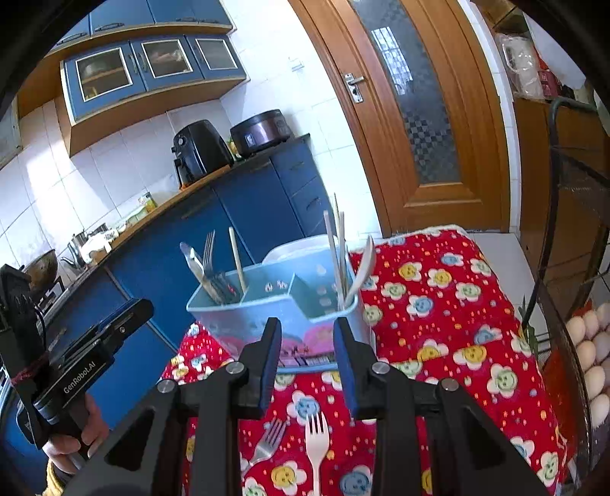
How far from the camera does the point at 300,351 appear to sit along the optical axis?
242 millimetres

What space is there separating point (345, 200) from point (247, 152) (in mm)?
683

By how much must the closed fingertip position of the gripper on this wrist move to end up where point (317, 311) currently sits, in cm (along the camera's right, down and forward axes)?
(1.4, 2.0, 15.5)

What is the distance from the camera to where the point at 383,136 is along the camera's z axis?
108.1cm

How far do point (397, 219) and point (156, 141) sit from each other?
59.20 inches

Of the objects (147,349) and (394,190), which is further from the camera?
(394,190)

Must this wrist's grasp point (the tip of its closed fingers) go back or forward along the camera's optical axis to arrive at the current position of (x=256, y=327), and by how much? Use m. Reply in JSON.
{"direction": "forward", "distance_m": 0.099}

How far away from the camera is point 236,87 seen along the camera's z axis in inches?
46.64

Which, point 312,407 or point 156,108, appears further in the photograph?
point 156,108

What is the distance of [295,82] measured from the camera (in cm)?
105.5

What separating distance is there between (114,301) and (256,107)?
1.381 metres

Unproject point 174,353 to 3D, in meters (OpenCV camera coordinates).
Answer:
(-0.422, 0.281, 0.625)

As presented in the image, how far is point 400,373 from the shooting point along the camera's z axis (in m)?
0.076

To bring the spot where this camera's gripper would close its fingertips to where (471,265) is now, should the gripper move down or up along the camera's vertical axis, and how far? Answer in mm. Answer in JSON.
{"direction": "up", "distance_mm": 36}

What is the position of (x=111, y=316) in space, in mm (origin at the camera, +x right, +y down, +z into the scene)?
(-166, 44, 145)

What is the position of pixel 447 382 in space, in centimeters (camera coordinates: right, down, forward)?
(5.3, 4.3, 6.7)

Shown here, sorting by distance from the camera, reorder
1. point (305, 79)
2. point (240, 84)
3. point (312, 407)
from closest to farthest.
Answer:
1. point (312, 407)
2. point (305, 79)
3. point (240, 84)

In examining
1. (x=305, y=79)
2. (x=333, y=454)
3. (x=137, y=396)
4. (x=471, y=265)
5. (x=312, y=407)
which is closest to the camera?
(x=333, y=454)

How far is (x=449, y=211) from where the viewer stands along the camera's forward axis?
1.156 meters

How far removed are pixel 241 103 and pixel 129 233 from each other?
1261mm

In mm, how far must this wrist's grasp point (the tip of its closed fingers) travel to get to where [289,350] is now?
128

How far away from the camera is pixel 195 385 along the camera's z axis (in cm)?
6.9

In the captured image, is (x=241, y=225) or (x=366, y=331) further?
(x=241, y=225)

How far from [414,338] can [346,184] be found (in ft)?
4.182

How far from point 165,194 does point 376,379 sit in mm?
1305

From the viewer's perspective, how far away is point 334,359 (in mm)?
248

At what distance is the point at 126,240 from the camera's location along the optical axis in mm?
496
